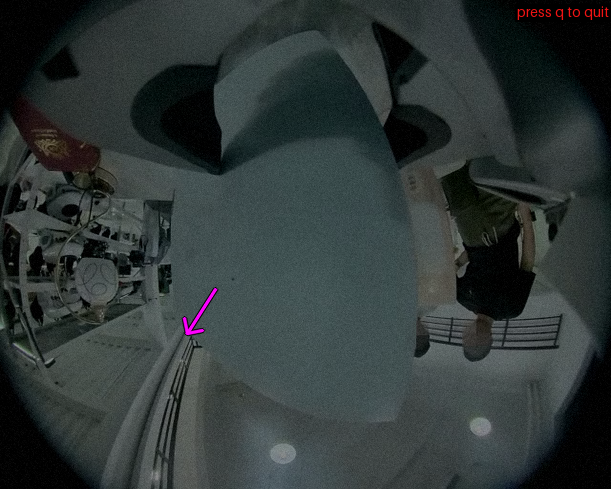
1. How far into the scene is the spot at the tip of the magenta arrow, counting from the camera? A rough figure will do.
~2.7 m
